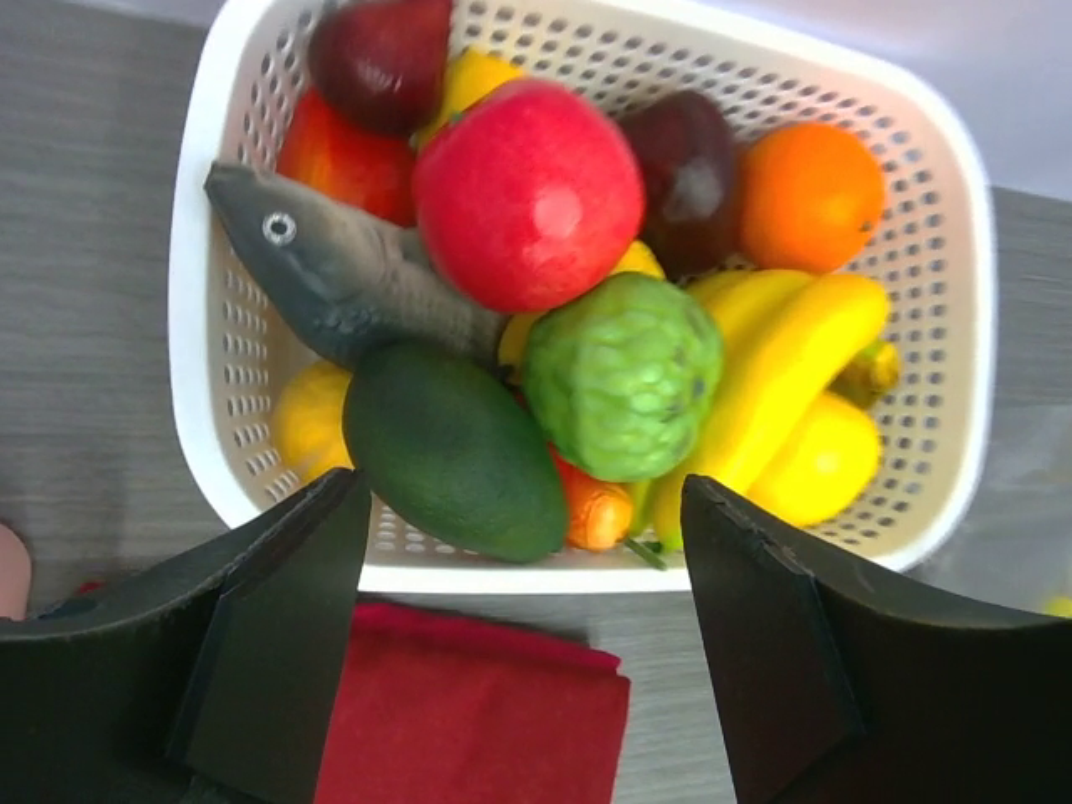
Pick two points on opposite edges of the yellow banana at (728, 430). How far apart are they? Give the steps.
Real size: about 13.7 cm
Endpoints: (653, 521), (859, 276)
Size in pixels = sqrt((859 - 653)^2 + (521 - 276)^2) = 320 px
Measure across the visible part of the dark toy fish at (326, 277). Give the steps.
Real size: about 10.8 cm
Endpoints: (228, 237), (496, 346)
Size in pixels = sqrt((496 - 228)^2 + (346 - 237)^2) = 289 px
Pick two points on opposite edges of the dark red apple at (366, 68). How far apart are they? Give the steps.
Real size: about 5.0 cm
Endpoints: (309, 68), (444, 68)
Size in pixels = 444 - 309 = 135 px
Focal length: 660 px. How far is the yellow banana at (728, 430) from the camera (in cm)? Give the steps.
Depth = focal length * real size / size in pixels = 660 * 13.7 / 320 = 28.3 cm
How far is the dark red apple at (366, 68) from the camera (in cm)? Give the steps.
Depth = focal length * real size / size in pixels = 660 * 5.0 / 135 = 24.4 cm
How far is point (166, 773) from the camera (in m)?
0.071
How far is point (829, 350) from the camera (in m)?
0.263
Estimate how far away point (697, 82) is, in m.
0.309
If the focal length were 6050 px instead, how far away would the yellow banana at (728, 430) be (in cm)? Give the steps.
Depth = focal length * real size / size in pixels = 6050 * 13.7 / 320 = 259.0 cm
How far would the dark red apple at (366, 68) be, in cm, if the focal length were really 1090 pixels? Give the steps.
Depth = focal length * real size / size in pixels = 1090 * 5.0 / 135 = 40.4 cm
